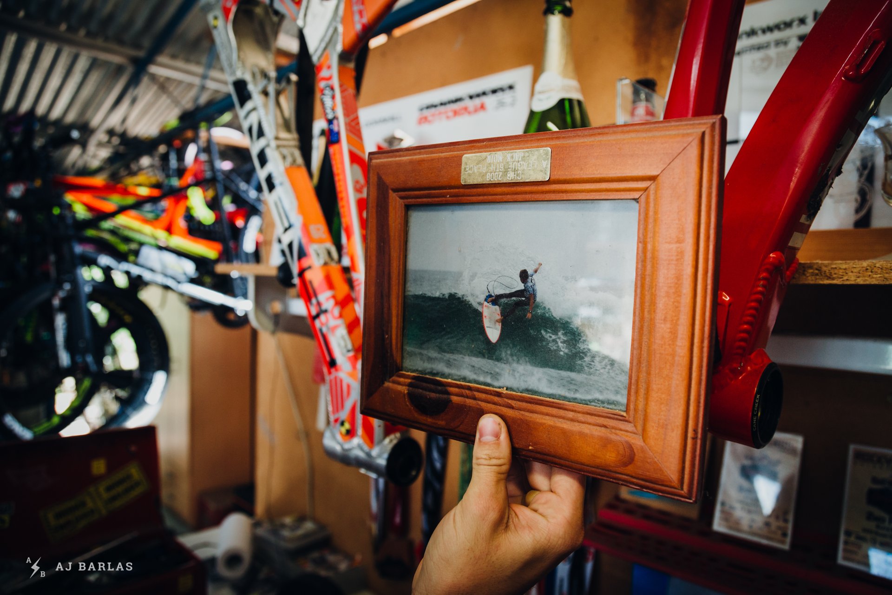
I'd like the distance from the camera to pixel <600, 321>.
About 15.5 in
Measure how much further back the roll of paper towel near <234, 546> is relative to the surf photo in frame near <550, 295>.
About 34.2 in
Roughly how far is pixel <719, 50> from the roll of paper towel near <234, 546> in the actual scene?
About 50.8 in
How far off is the surf photo in frame near <550, 295> from the wooden picture frame near <658, 298>?
About 2.8 in
I'm trying to figure out if the wooden picture frame near <658, 298> or the poster on wall near <449, 111> is closer to the camera. Which?
The wooden picture frame
Which object has the greater depth, pixel <719, 50> or pixel <319, 510>?
Pixel <319, 510>
How far is pixel <436, 185> to the poster on wall near <449, 111>?
About 21.6 in
Is the gap between the camera and pixel <436, 185> smaller than 10 in? Return a boolean.
False
